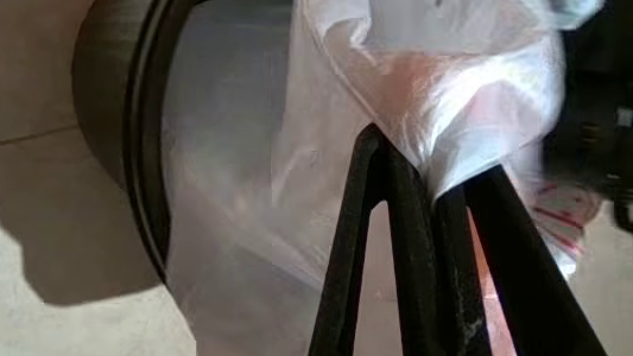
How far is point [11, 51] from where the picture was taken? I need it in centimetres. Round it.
52

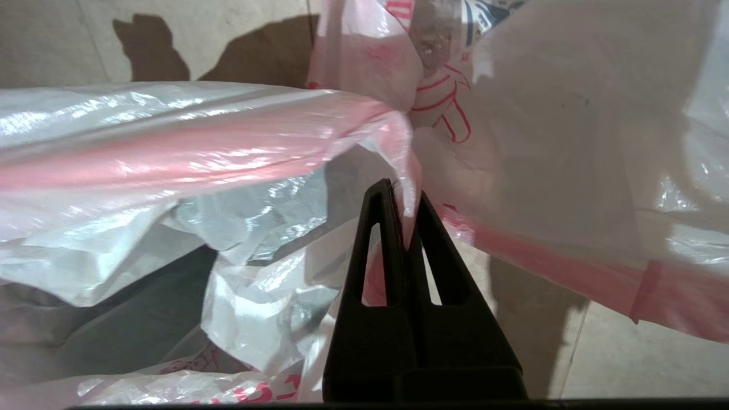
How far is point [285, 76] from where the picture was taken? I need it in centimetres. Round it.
37

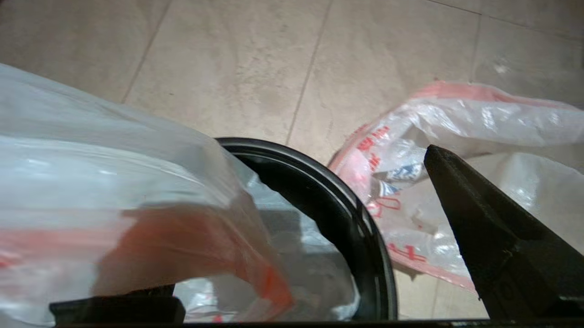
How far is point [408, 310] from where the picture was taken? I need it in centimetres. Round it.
41

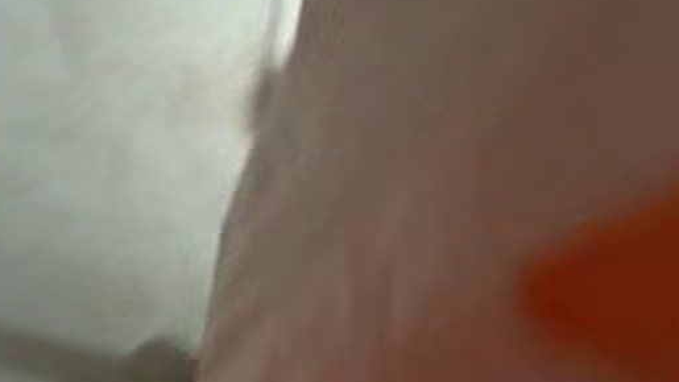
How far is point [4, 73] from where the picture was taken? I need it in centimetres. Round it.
47

